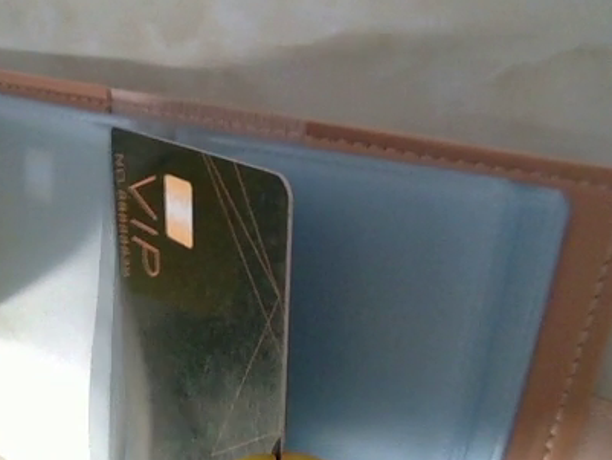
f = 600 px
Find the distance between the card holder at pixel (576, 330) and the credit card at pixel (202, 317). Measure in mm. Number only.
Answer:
68
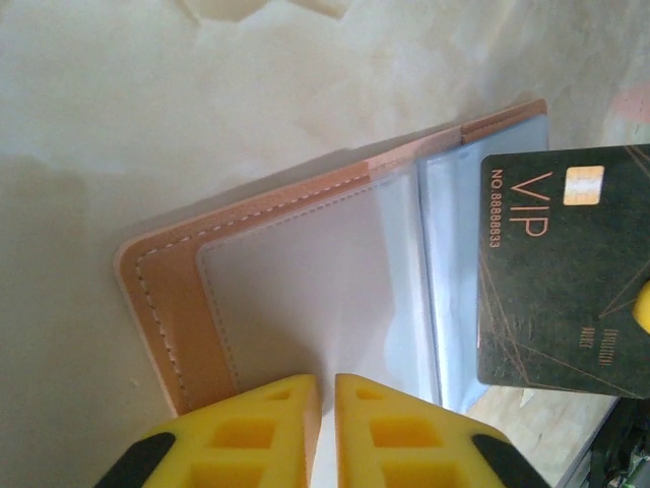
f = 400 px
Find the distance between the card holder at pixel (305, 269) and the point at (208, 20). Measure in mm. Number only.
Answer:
53
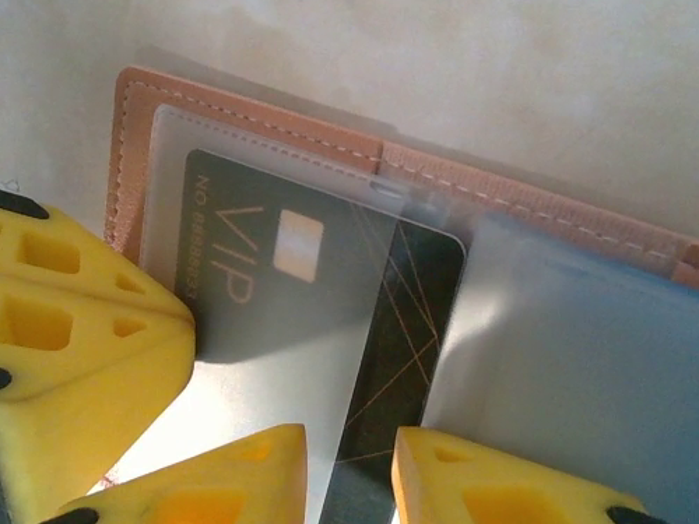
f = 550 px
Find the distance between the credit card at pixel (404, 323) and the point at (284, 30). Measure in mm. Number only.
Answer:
53
